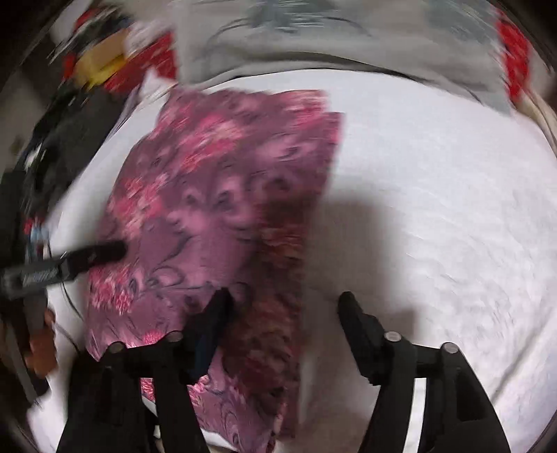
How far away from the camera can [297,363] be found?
9.1 centimetres

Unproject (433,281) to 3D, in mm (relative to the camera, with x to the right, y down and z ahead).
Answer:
(81, 23, 91)

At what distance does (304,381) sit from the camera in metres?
0.087

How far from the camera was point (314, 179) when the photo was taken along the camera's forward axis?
0.430ft

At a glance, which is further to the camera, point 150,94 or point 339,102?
point 150,94

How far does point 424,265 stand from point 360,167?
0.077 metres

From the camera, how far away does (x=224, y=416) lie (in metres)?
0.078

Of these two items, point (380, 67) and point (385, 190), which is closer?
point (385, 190)

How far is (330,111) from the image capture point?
169 mm

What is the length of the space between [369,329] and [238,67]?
16.88 inches

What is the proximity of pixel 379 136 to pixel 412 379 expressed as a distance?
16.3 cm

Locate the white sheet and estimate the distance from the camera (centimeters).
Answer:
(435, 209), 10.7 centimeters

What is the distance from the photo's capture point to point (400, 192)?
11.8 cm

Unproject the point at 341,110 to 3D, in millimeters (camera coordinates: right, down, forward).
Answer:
(56, -119, 169)

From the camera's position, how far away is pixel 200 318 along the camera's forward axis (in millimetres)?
82

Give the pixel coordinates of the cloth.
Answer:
(216, 195)

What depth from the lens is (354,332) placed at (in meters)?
0.080

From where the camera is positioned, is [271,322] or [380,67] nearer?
[271,322]

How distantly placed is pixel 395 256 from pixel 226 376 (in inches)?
4.21
